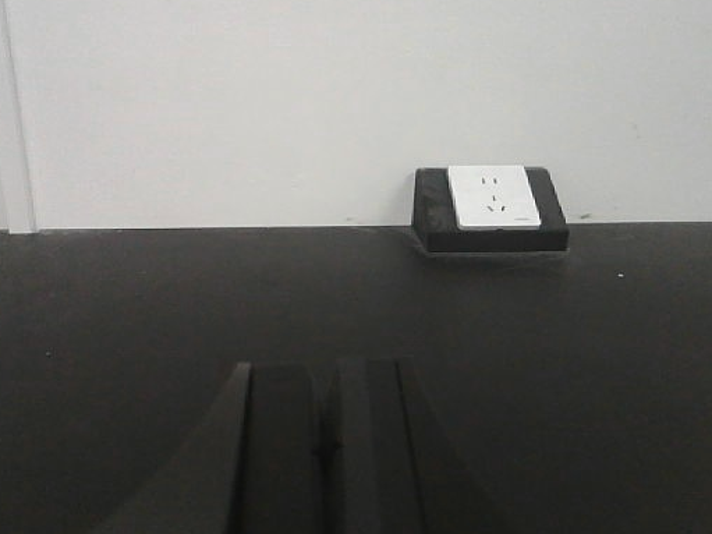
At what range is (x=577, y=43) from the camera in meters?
0.742

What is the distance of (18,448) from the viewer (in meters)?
0.402

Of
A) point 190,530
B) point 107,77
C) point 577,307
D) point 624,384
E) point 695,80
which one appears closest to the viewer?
point 190,530

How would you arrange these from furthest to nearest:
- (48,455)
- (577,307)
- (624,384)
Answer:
(577,307)
(624,384)
(48,455)

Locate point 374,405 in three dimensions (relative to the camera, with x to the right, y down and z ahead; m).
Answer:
(0.003, 0.021, 0.105)

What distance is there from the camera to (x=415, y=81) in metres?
0.735

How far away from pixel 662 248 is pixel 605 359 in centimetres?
27.3

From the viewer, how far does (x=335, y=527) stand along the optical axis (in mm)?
82

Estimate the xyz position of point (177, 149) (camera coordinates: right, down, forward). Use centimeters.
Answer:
(-19.3, -12.7, 73.2)

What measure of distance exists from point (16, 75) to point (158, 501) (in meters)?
0.720

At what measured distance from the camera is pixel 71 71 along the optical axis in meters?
0.690

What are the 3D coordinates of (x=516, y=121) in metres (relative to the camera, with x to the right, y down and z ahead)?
(0.177, -0.160, 0.765)

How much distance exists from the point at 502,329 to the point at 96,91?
0.472m

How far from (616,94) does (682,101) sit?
76mm

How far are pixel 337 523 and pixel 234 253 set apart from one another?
62.8cm

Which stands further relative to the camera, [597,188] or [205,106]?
[597,188]

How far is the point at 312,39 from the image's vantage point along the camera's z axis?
0.707 m

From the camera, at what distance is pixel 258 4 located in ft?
2.259

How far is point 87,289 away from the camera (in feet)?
1.992

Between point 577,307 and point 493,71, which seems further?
point 493,71

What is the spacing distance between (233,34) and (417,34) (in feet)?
0.629

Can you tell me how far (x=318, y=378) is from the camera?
1.603ft

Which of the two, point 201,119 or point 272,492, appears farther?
point 201,119
